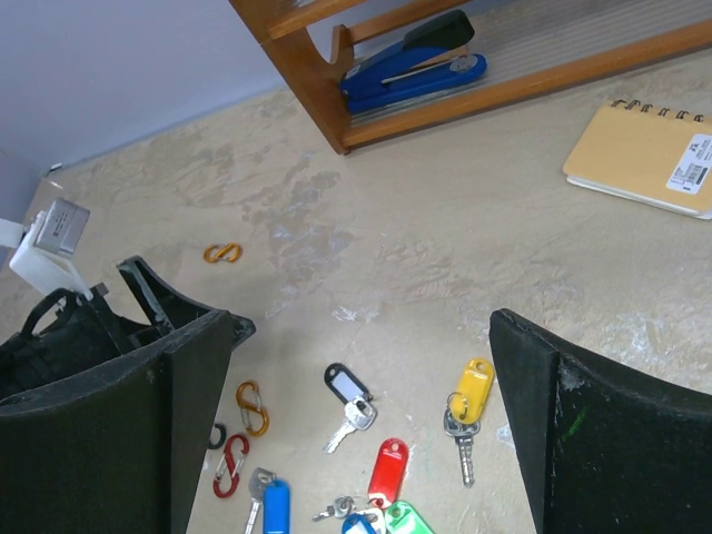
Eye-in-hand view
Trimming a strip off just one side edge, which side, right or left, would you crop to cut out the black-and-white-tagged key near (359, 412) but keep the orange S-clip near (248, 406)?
right
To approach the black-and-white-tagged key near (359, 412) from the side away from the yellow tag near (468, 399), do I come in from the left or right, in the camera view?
left
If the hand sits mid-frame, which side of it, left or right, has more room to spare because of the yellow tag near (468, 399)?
left
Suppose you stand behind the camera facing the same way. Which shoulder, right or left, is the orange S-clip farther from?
right
